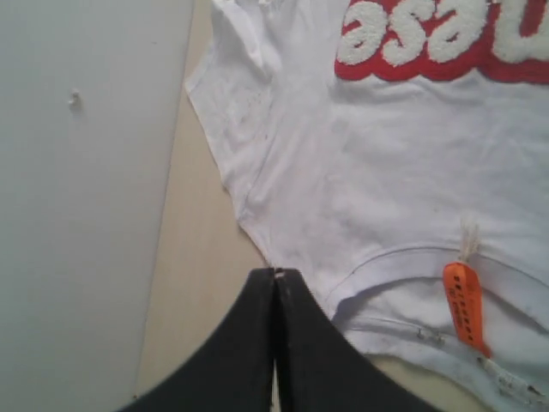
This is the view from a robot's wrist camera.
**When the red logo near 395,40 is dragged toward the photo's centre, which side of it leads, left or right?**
Left.

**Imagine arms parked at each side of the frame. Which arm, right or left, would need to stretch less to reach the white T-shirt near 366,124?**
Right.

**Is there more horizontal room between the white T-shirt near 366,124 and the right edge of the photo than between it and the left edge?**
No.

